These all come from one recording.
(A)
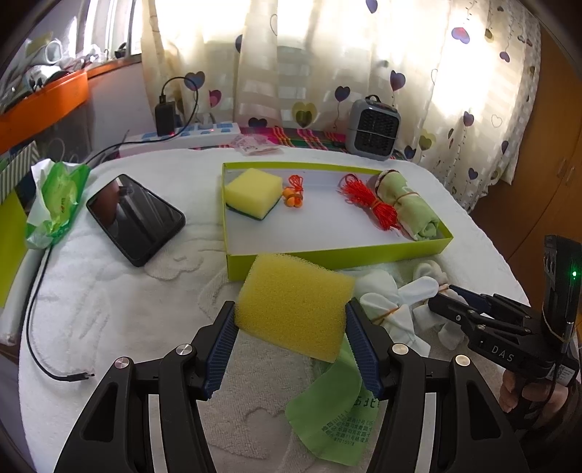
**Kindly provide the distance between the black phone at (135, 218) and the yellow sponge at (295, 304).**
205 mm

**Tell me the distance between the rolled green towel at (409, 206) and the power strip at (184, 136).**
406 mm

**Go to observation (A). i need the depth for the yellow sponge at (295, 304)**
113 mm

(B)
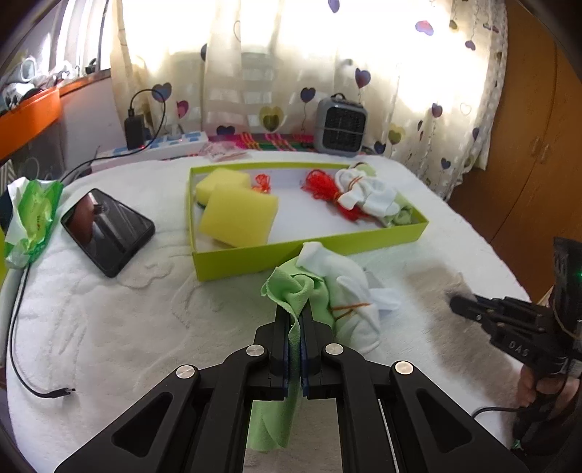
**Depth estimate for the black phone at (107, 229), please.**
184 mm

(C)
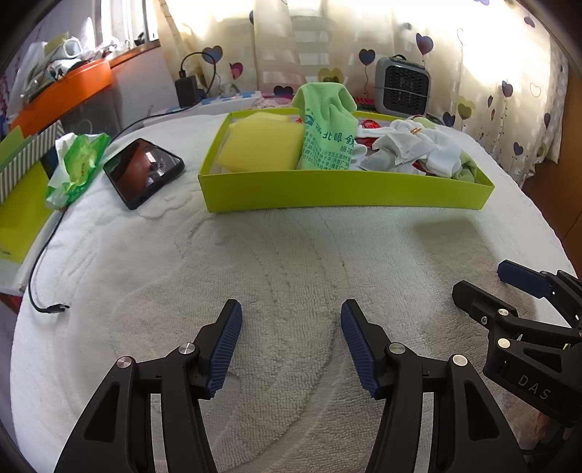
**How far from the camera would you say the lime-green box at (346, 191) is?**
157 mm

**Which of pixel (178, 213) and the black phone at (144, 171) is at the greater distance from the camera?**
The black phone at (144, 171)

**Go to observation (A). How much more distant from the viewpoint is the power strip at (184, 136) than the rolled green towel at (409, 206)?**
101 mm

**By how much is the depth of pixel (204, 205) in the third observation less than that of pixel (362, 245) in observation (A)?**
68 mm

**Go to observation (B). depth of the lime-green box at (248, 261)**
178 mm

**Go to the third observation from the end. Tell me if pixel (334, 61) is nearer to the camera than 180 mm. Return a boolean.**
False

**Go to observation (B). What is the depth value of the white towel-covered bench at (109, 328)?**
129 mm

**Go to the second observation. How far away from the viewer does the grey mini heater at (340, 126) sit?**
424 mm

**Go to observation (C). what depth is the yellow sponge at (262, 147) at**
159 mm

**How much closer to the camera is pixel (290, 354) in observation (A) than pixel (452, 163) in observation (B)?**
553 mm

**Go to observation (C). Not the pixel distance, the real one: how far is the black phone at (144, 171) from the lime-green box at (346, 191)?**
211 mm

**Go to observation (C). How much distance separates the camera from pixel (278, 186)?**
149 mm

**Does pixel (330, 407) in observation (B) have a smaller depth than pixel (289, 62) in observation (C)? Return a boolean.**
True

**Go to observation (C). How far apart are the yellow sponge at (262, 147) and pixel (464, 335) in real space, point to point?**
197 mm

